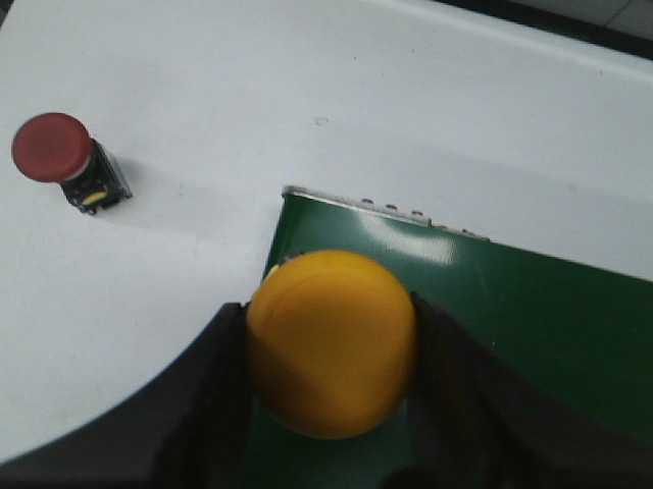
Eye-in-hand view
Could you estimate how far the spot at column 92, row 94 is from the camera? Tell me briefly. The depth is 34.4 cm.
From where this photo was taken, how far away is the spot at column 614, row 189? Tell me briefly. Depth: 35.1 cm.
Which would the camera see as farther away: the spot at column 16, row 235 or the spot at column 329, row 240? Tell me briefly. The spot at column 16, row 235 is the more distant one.
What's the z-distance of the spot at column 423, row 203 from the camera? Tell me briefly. The camera is 34.0 cm from the spot at column 423, row 203.
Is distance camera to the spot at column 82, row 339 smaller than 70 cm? yes
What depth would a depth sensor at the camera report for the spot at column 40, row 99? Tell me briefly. Its depth is about 34.1 cm.
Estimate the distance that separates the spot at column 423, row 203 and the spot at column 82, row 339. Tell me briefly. Somewhere around 23.4 cm.
